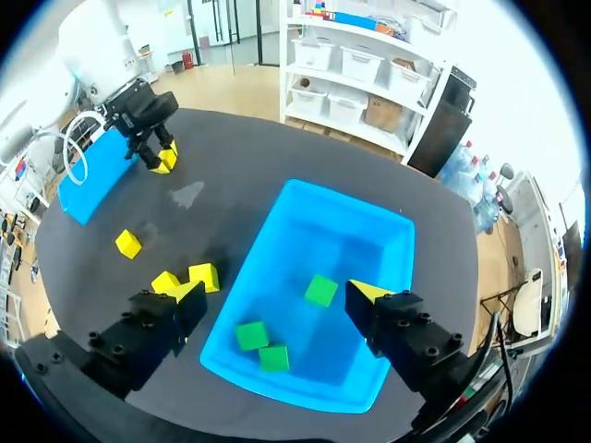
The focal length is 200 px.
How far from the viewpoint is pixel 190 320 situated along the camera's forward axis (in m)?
0.079

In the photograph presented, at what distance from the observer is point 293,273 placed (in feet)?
0.784

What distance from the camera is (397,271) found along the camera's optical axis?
0.191 metres

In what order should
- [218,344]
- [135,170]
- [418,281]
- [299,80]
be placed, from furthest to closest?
[299,80] → [135,170] → [418,281] → [218,344]

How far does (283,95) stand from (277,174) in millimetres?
1346

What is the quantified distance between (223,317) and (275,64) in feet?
11.537

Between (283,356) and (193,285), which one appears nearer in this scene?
(193,285)

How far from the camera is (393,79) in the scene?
88.4 centimetres

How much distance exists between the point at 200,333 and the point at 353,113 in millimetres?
1495

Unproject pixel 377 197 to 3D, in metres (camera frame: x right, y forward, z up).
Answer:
(0.161, 0.311, 0.032)

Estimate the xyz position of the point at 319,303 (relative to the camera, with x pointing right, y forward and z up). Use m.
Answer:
(0.038, 0.190, -0.093)

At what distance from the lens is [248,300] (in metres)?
0.216

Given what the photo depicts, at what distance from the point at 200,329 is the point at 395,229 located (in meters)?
0.279

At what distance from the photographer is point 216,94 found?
200.3 centimetres

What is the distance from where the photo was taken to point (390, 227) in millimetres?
221

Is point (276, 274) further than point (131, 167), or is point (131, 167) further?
point (131, 167)

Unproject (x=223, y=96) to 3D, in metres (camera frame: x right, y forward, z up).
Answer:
(-0.721, 1.956, 1.435)

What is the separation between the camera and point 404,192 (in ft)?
1.044

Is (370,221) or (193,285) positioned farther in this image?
(370,221)

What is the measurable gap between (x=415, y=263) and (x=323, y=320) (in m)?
0.169

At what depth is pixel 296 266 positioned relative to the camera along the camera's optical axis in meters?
0.244

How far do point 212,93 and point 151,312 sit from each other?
268.0 cm

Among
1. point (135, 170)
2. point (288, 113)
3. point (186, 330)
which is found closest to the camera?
point (186, 330)
